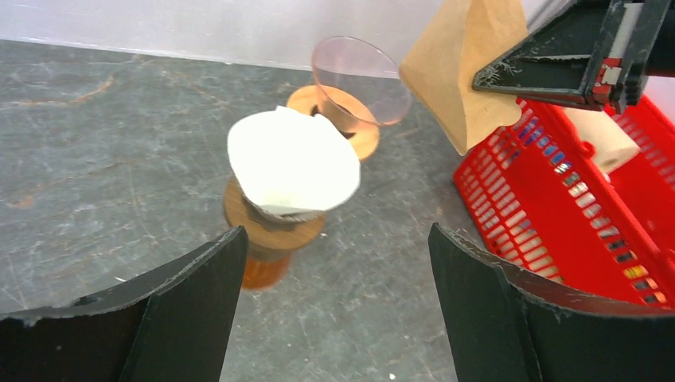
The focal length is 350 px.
the brown filter located at <470, 64> side relative to gripper (left/right): Right
the white filter located at <290, 171> lateral offset from jaws: Left 3.7 cm
the white filter located at <290, 171> approach-axis distance ahead of gripper: 9.8 cm
the brown filter located at <470, 64> forward offset from the fingertips along the gripper's axis: 15.9 cm
